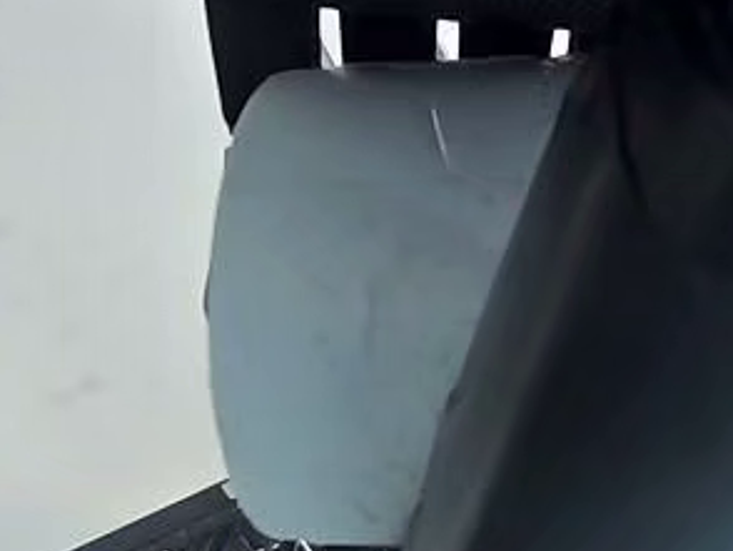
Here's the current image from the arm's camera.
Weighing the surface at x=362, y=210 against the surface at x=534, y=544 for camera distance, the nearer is the surface at x=534, y=544.
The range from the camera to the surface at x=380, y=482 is 3.6 inches.
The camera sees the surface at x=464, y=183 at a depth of 3.5 inches.
